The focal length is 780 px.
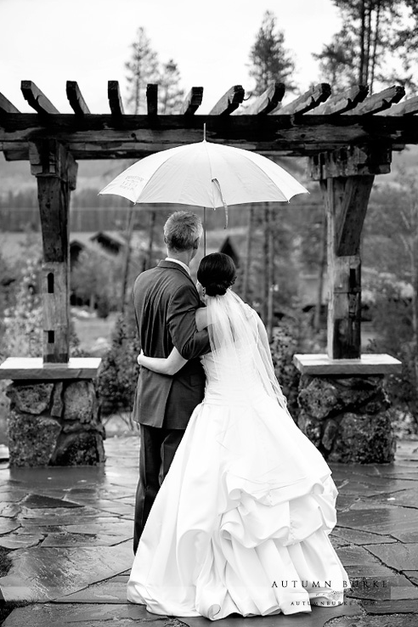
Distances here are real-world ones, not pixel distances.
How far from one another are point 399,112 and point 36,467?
4.10 meters

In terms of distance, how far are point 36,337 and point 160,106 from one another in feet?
41.9

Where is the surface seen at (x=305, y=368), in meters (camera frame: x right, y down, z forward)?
(0.82, 0.47, 6.66)

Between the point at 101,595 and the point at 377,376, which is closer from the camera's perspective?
the point at 101,595

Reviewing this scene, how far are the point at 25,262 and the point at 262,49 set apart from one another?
1112 cm

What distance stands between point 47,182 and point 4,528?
2.70 metres

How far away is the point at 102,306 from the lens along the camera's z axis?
30646 millimetres

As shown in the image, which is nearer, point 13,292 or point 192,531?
point 192,531

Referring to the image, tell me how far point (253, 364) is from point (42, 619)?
157 centimetres

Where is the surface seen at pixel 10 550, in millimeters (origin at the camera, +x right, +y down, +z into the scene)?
(-1176, 1408, 4639)

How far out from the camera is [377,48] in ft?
52.1

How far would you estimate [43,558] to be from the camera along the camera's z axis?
4494mm

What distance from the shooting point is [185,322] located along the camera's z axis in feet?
12.7

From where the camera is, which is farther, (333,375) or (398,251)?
(398,251)

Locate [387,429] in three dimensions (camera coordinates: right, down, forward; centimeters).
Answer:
(155, 100, 677)

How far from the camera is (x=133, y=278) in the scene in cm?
2491

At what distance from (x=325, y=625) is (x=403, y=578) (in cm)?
84

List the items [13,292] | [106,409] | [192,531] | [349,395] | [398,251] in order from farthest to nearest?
[13,292], [398,251], [106,409], [349,395], [192,531]

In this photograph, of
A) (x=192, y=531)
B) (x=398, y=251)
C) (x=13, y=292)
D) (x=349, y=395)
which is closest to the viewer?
(x=192, y=531)

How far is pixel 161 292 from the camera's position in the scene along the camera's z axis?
3985mm

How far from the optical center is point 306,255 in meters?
25.4

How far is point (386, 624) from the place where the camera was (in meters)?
3.53

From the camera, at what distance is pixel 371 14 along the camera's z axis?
50.6ft
